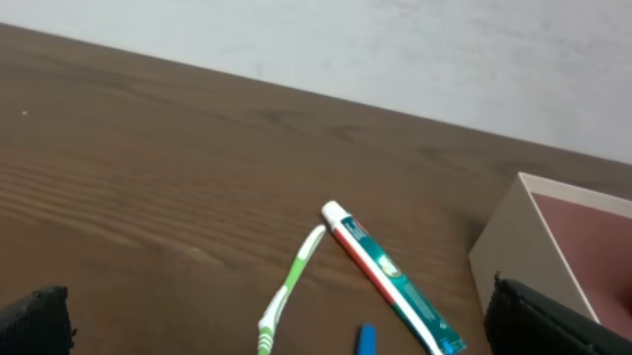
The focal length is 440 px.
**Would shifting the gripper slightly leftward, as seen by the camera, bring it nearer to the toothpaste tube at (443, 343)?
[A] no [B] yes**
A

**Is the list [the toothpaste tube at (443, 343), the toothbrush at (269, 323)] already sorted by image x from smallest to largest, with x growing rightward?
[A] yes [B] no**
B

